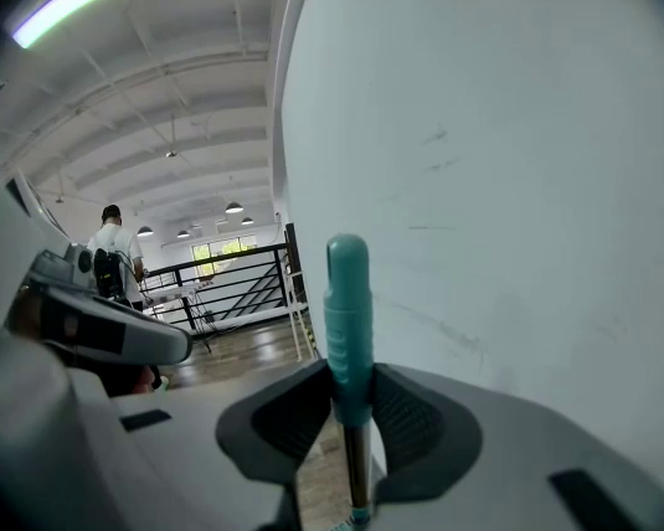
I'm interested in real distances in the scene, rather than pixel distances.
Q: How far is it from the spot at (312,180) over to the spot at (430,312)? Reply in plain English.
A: It's about 602 millimetres.
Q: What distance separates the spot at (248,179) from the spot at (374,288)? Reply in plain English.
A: It's about 5430 millimetres.
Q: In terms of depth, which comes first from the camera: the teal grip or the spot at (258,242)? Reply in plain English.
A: Should be the teal grip.
